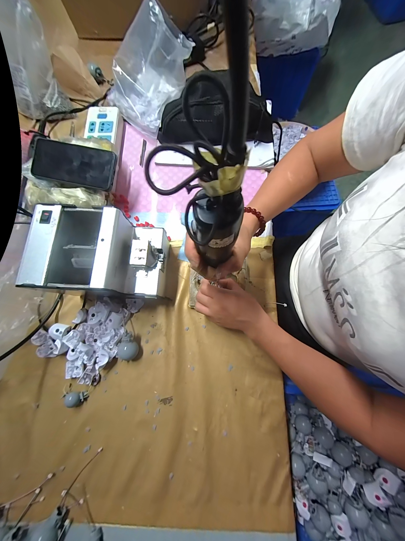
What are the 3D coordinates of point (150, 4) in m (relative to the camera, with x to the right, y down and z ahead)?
(-0.114, -0.583, 0.414)

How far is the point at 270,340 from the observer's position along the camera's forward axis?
0.935 ft

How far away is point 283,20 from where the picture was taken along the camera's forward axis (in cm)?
97.5

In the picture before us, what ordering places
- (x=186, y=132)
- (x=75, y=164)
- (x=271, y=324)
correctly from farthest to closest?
1. (x=186, y=132)
2. (x=75, y=164)
3. (x=271, y=324)

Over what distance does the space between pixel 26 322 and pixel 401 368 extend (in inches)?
21.78

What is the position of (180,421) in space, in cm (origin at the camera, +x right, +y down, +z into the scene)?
(-4.1, 27.7, 34.5)

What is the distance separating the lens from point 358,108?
0.212 m

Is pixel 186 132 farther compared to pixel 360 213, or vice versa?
pixel 186 132

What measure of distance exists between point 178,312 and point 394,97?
1.308 feet

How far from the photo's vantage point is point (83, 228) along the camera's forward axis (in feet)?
0.978

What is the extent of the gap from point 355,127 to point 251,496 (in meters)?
0.577

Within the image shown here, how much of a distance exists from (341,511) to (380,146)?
0.631 metres

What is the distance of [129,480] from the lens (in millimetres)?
328

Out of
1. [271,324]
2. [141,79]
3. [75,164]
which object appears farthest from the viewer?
[141,79]

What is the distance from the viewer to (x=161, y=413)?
349mm

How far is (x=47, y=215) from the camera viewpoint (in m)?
0.281

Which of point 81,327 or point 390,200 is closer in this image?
point 390,200

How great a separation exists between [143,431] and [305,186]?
507 millimetres

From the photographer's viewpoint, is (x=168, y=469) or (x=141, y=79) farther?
(x=141, y=79)

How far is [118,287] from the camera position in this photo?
0.928 feet

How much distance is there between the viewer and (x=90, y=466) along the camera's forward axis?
1.095 feet

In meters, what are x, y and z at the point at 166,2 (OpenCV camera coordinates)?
(-0.109, -0.821, 0.577)

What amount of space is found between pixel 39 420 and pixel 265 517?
437 millimetres
